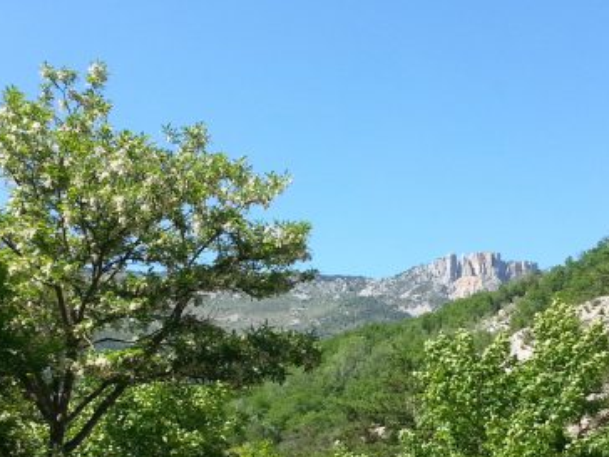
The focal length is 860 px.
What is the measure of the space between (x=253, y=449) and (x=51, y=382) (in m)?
30.7

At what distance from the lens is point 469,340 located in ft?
67.6

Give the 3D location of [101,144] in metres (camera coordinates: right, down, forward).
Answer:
(-2.93, -1.18, 12.60)

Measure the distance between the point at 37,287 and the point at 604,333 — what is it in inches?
626

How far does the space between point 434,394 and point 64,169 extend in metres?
11.1

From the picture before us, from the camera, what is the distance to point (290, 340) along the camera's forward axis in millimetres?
13441

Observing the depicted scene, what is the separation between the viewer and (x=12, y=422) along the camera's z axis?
10078 mm

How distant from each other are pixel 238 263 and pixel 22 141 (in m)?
3.57

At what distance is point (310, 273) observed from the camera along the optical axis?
45.0 feet

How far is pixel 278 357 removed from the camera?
13.2 m

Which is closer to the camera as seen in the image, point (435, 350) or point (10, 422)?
point (10, 422)

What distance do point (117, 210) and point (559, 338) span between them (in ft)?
42.3

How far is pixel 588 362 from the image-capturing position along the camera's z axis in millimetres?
19669

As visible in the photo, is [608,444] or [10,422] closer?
[10,422]

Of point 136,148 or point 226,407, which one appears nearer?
point 136,148

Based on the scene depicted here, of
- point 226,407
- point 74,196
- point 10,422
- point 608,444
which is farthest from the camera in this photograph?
point 226,407

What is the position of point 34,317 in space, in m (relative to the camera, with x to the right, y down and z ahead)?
(-3.73, 1.24, 11.83)

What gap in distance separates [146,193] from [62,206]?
120 centimetres

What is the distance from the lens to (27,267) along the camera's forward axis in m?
11.4

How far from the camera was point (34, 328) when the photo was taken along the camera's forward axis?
35.6 feet

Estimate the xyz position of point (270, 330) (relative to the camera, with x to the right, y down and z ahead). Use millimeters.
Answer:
(-545, 1631, 13526)

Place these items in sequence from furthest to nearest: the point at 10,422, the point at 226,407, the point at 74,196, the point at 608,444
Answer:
the point at 226,407
the point at 608,444
the point at 74,196
the point at 10,422

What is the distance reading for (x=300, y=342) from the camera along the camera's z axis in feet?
43.9
